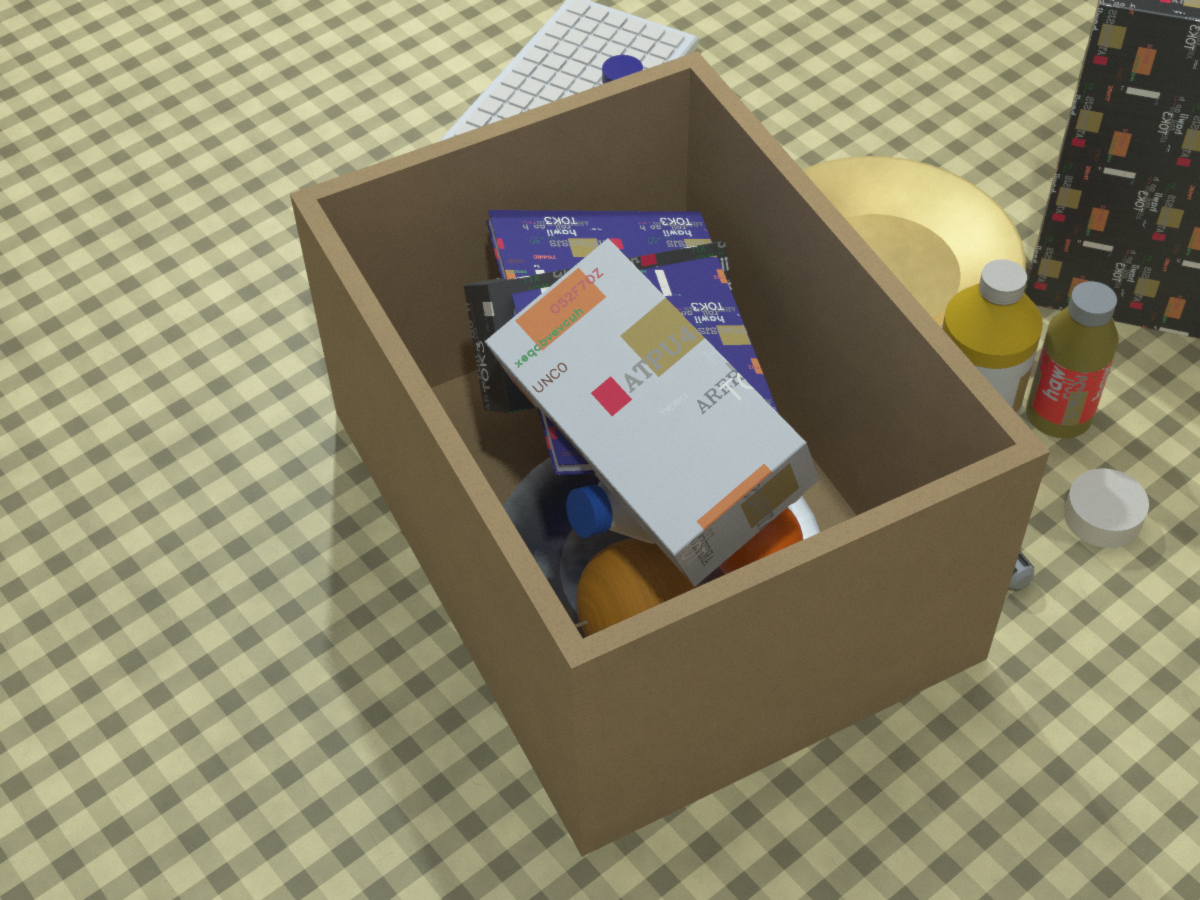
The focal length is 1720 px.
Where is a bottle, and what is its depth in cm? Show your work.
Pixel: (1074, 363)
Edge pixels: (1042, 349), (1109, 369)
Apparent size = sqrt((1109 - 1042)^2 + (369 - 349)^2) = 70 px
Physical size: about 4.7 cm
Distance = focal length * physical size / apparent size = 1720 * 4.7 / 70 = 115.5 cm
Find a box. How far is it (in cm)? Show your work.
Pixel: (655, 411)
Edge pixels: (549, 287), (762, 528)
Apparent size = sqrt((762 - 549)^2 + (528 - 287)^2) = 322 px
Physical size: about 19.1 cm
Distance = focal length * physical size / apparent size = 1720 * 19.1 / 322 = 102.0 cm
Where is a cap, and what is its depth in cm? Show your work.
Pixel: (1106, 508)
Edge pixels: (1068, 495), (1144, 520)
Apparent size = sqrt((1144 - 1068)^2 + (520 - 495)^2) = 80 px
Physical size: about 5.3 cm
Distance = focal length * physical size / apparent size = 1720 * 5.3 / 80 = 114.0 cm
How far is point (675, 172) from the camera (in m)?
1.243
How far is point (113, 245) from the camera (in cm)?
138.8
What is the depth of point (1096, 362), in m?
1.184
